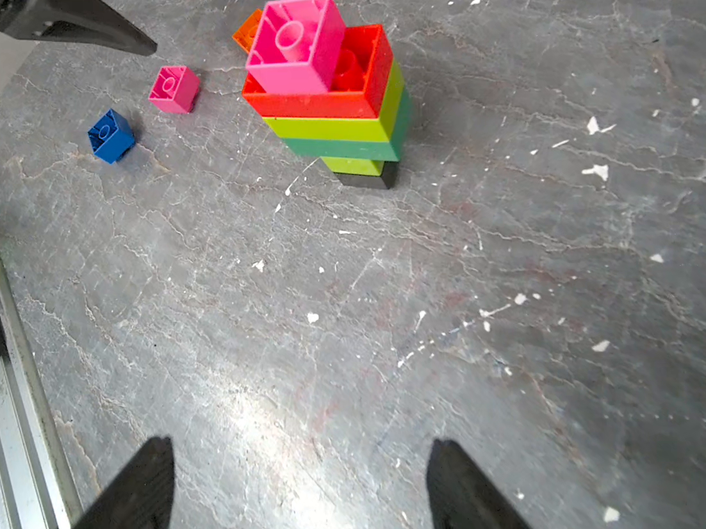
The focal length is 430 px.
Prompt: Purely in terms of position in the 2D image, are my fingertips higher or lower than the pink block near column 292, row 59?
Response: The fingertips are lower in the 2D image.

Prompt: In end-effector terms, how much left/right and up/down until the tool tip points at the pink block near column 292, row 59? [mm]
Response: Lining up the fingers on the pink block near column 292, row 59 means moving them 8 mm to the left and 60 mm up.

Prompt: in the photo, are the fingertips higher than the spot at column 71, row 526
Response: Yes.

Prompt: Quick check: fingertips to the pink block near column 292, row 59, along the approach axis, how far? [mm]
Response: Depth-wise, along the approach, the pink block near column 292, row 59 lies in front of the fingers by 129 mm.

